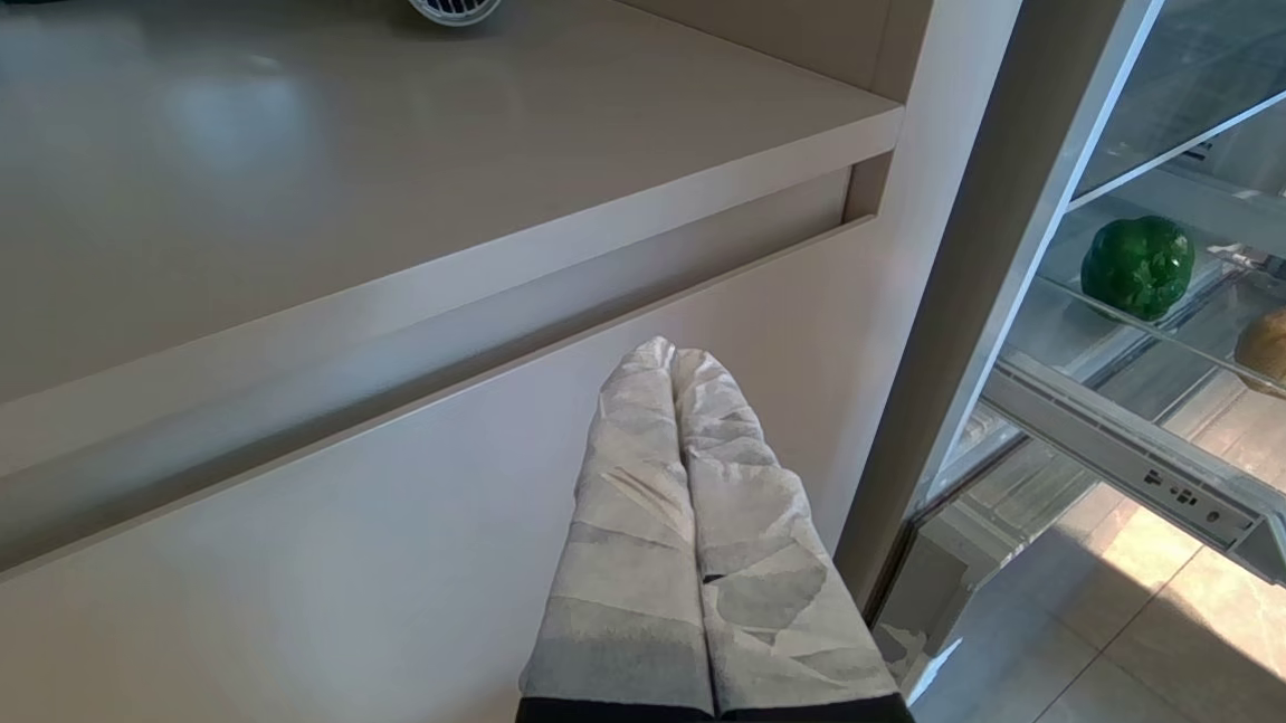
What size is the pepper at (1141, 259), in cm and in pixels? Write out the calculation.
Real size ≈ 8.4 cm
Opposite edges: (1119, 309), (1161, 216)
Size in the image = √((1161 − 1119)² + (309 − 216)²) = 102 px
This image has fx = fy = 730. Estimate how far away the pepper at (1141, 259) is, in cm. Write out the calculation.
Distance from the camera = focal length × real size ÷ size in the image = 730 × 8.4 ÷ 102 = 60.1 cm
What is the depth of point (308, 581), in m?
0.235
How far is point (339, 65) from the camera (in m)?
0.317
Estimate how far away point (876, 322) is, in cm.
37.6
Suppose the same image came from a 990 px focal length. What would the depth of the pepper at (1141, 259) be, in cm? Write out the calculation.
Distance from the camera = focal length × real size ÷ size in the image = 990 × 8.4 ÷ 102 = 81.5 cm
